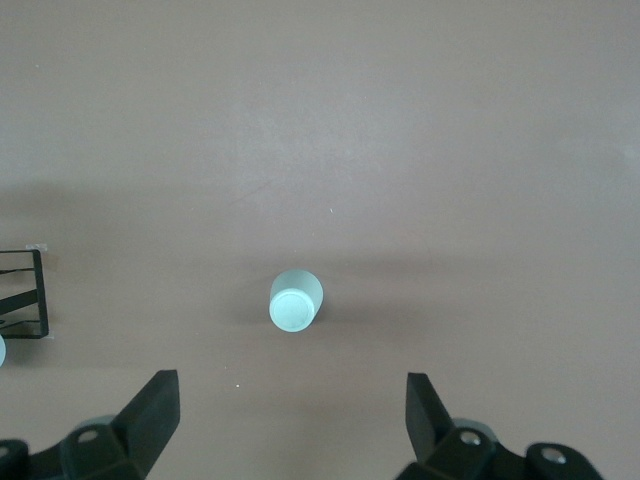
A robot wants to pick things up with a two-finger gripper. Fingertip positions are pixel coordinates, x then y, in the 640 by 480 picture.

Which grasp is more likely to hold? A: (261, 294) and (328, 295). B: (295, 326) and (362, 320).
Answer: A

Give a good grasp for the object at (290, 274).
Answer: [[266, 292], [323, 309]]

